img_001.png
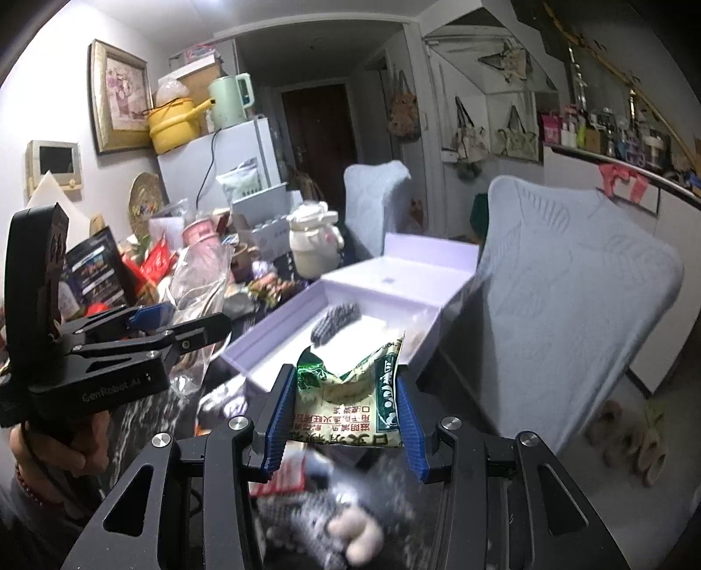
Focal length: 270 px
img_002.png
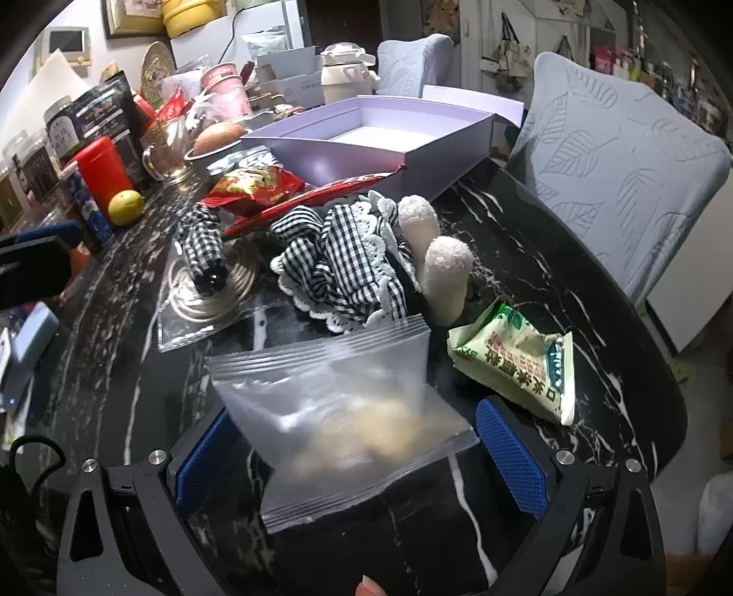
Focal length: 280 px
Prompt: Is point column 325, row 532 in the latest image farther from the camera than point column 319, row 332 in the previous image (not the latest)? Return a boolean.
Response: False

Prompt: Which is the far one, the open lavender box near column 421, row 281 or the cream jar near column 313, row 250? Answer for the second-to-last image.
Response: The cream jar.

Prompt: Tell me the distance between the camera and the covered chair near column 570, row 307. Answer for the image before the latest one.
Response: ~13.4 inches.

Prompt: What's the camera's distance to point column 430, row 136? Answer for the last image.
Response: ~13.2 inches.

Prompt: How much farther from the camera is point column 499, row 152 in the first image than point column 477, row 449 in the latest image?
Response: 64.6 inches.

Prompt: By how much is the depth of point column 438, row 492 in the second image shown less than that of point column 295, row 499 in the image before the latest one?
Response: 3.0 inches.

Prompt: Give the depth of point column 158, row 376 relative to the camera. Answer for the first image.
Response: ~4.0 inches.

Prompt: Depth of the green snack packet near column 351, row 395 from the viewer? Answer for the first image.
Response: ~4.3 inches.

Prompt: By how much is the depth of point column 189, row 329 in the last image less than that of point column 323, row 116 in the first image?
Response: 118.7 inches.

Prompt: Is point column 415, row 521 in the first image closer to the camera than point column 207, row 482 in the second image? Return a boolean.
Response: False

